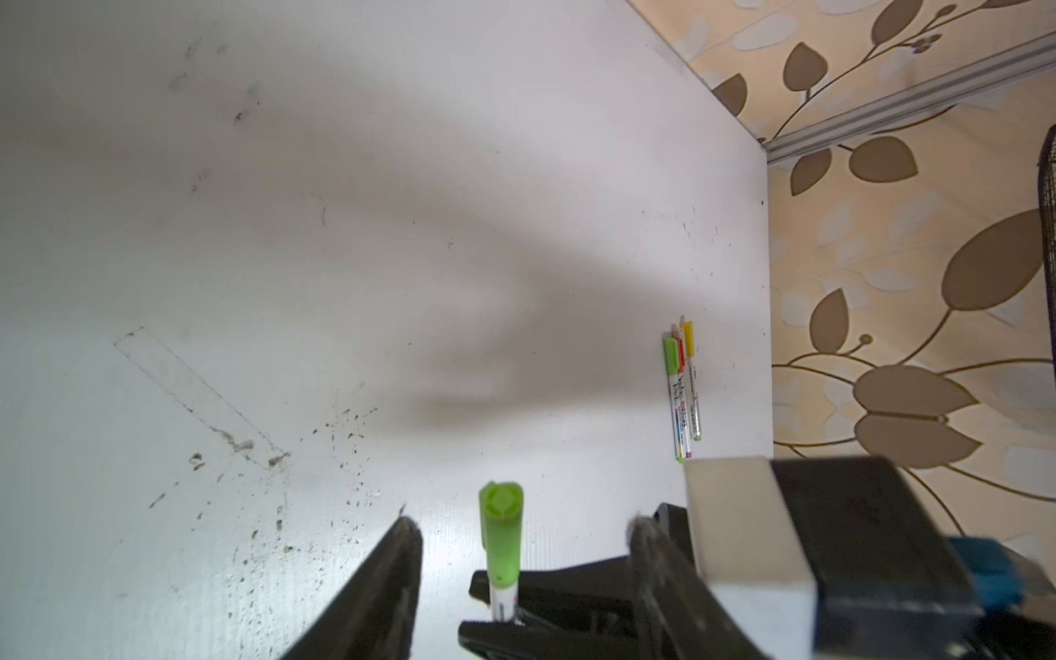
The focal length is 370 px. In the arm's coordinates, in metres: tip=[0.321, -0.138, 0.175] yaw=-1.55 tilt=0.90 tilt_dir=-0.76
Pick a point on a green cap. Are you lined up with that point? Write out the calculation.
Green cap: pixel (502, 532)
Spot straight below the gripper: (346, 449)
Gap right in the picture ≈ -0.002 m
Gap up in the picture ≈ -0.001 m
Picture right, in the arm's axes = (cos(yaw), sin(yaw)) = (cos(-1.55), sin(-1.55)) = (0.021, -1.000)
Picture up, in the arm's axes = (-sin(yaw), cos(yaw)) = (1.000, 0.021)
Move = gap right × picture right + gap up × picture up = -0.002 × (0.021, -1.000) + (-0.001) × (1.000, 0.021) = (-0.001, 0.002) m
New position = tip + move = (0.321, -0.138) + (-0.001, 0.002) = (0.320, -0.136) m
Length of the move = √((-0.001)² + 0.002²) = 0.002 m
Lined up (within 0.02 m)? 0.002 < 0.02, so yes
